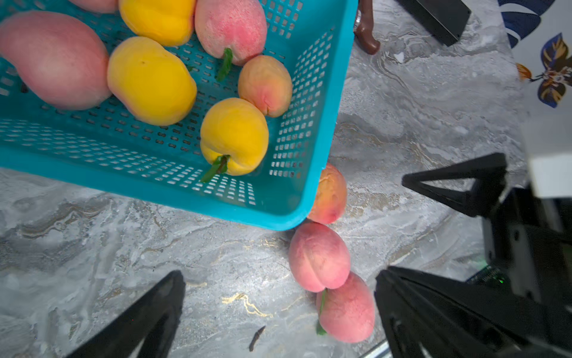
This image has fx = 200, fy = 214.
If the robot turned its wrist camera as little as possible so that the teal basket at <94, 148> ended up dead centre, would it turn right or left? Left
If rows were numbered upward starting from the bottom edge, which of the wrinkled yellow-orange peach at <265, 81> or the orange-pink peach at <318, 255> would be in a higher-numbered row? The wrinkled yellow-orange peach
